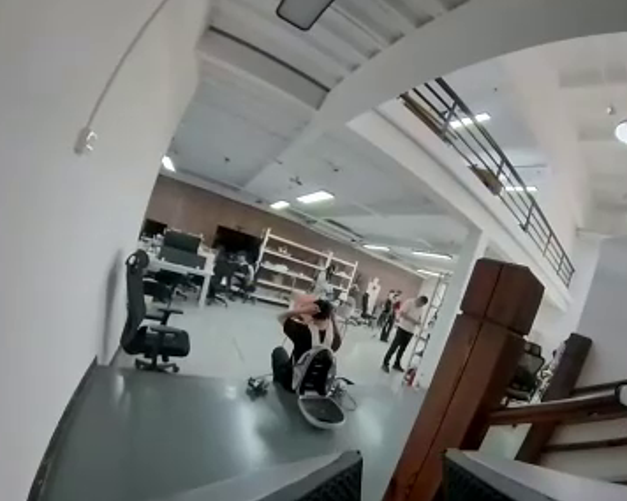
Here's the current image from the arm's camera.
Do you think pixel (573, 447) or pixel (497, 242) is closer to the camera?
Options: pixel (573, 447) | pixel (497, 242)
pixel (573, 447)
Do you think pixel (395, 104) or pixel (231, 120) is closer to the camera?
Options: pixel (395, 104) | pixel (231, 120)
pixel (395, 104)
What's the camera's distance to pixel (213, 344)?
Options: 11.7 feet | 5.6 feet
11.7 feet
